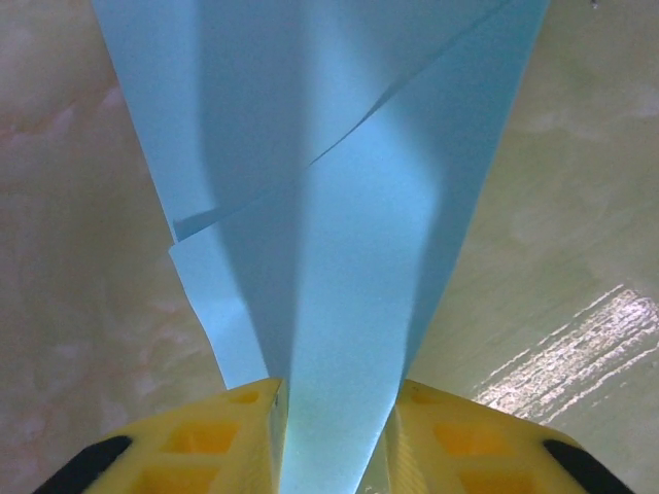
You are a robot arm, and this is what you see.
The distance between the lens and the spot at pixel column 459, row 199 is 4.0 in.
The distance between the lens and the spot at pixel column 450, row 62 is 4.0 in.
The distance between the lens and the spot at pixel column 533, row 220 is 4.0 in.
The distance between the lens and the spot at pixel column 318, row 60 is 4.1 in.
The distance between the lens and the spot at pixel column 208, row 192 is 4.2 in.
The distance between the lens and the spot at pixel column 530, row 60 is 4.0 in.
